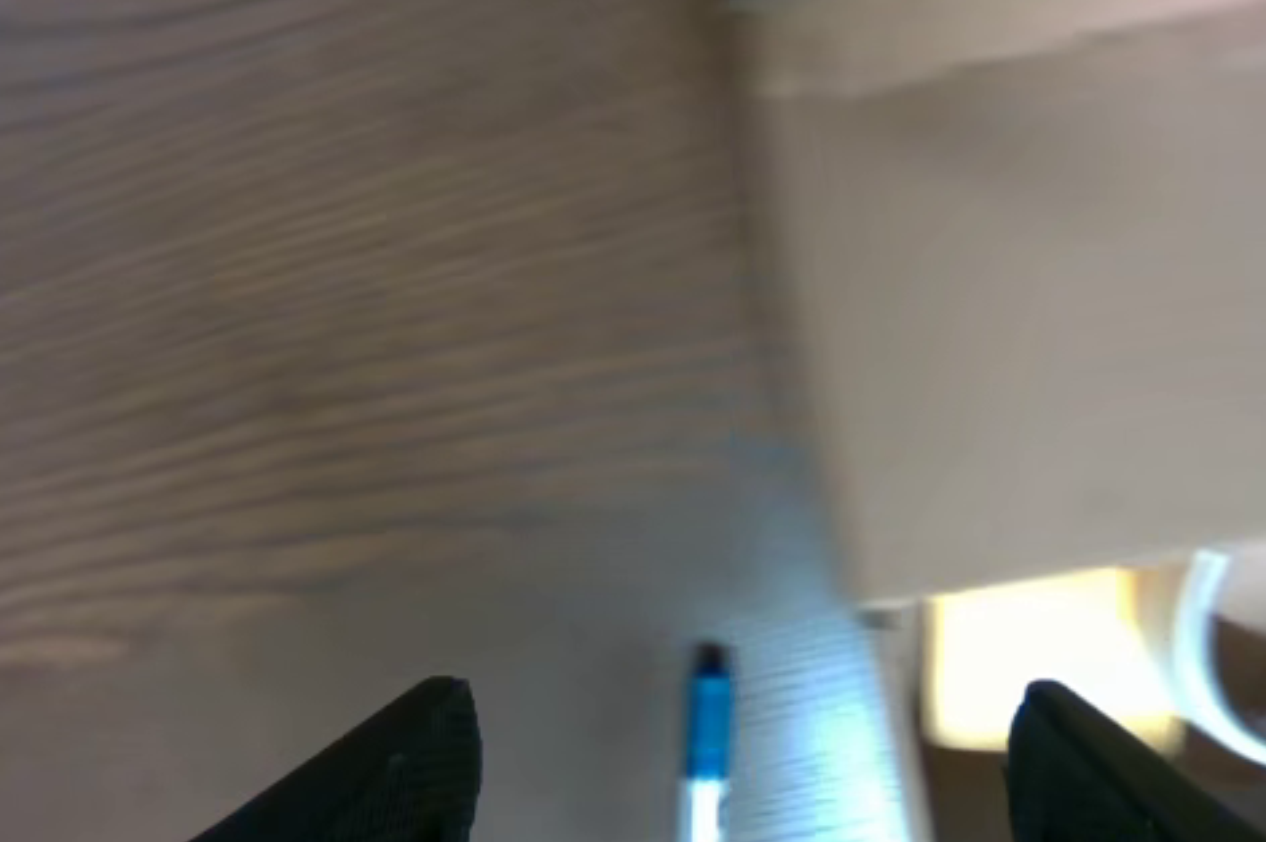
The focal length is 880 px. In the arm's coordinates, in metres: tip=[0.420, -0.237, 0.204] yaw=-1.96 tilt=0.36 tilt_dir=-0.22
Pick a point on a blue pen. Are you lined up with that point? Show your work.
Blue pen: at (709, 736)
Where the gripper would land: (773, 456)
Offset right in the picture ≈ -0.021 m
Offset up in the picture ≈ -0.098 m
Picture right, in the arm's axes = (cos(yaw), sin(yaw)) = (cos(-1.96), sin(-1.96)) = (-0.379, -0.925)
Picture up, in the arm's axes = (-sin(yaw), cos(yaw)) = (0.925, -0.379)
Move = offset right · picture right + offset up · picture up = -0.021 · (-0.379, -0.925) + (-0.098) · (0.925, -0.379) = (-0.083, 0.057) m
Target = tip + move = (0.420, -0.237) + (-0.083, 0.057) = (0.337, -0.180) m
Distance to move = √((-0.083)² + 0.057²) = 0.101 m
Lined up (within 0.02 m)? 0.101 ≥ 0.02, so no
